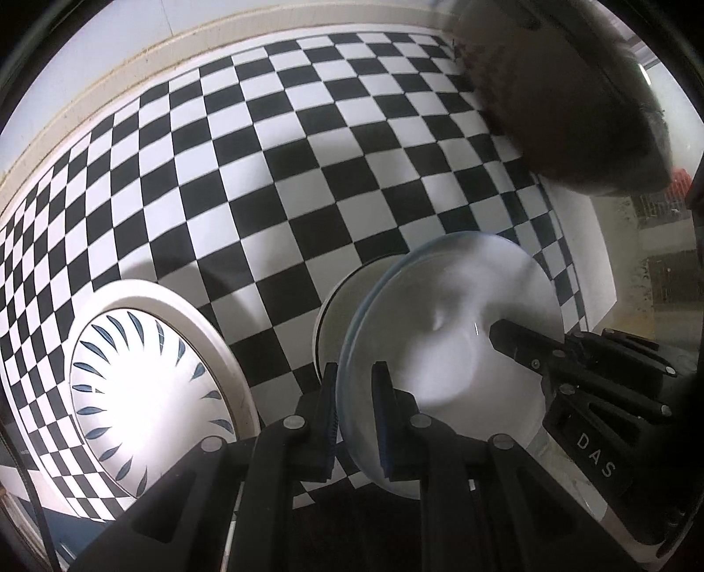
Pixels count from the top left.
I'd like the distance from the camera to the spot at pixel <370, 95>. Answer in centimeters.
It's about 24.0 centimeters away.
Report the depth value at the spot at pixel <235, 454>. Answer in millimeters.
Maybe 65 millimeters.
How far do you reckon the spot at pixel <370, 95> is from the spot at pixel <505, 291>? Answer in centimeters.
25.3 centimeters
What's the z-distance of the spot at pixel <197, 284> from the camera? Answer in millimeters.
203 millimeters.
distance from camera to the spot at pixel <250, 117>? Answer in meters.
I'd say 0.218 meters.
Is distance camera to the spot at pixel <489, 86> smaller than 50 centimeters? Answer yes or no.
Yes.
